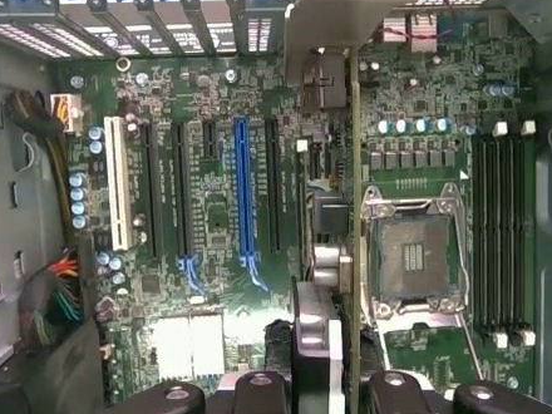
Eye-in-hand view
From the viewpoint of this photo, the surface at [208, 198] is 335 mm away.
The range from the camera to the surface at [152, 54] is 318 mm.
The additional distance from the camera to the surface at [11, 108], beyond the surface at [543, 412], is 171 mm.
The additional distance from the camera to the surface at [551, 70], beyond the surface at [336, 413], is 194 mm.
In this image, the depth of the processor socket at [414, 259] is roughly 344 mm.
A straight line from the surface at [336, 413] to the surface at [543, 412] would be 46 mm long.
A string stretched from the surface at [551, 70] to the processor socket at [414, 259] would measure 154 mm.
